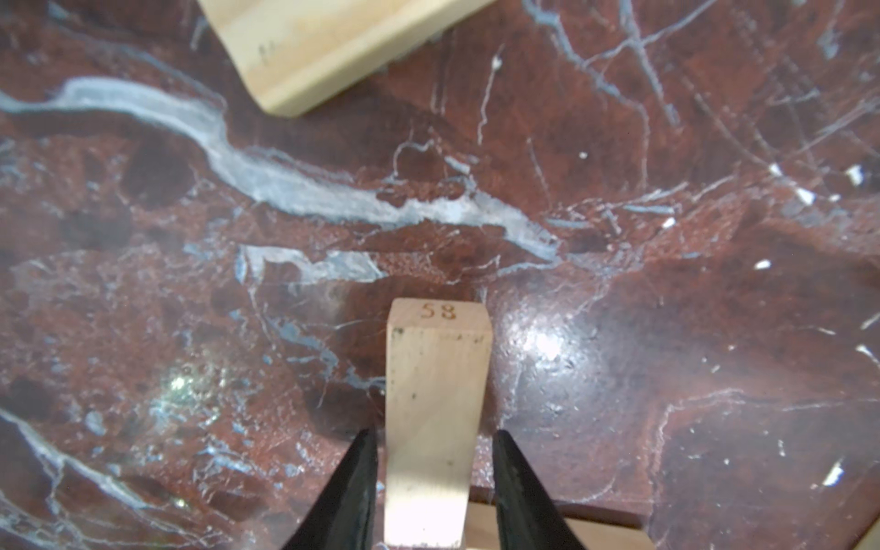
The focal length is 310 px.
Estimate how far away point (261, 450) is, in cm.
10.1
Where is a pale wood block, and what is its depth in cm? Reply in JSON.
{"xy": [438, 333], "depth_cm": 7.0}
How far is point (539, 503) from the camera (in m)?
0.066
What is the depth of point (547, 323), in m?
0.087
